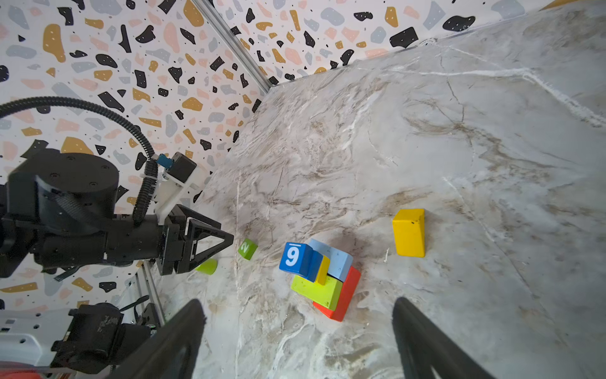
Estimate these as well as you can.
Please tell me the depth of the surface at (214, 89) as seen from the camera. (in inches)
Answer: Approximately 29 in.
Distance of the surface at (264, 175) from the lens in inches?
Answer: Approximately 21 in.
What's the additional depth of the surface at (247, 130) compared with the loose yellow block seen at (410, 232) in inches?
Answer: Approximately 19 in.
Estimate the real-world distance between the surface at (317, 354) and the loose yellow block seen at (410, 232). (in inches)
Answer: Approximately 7 in.
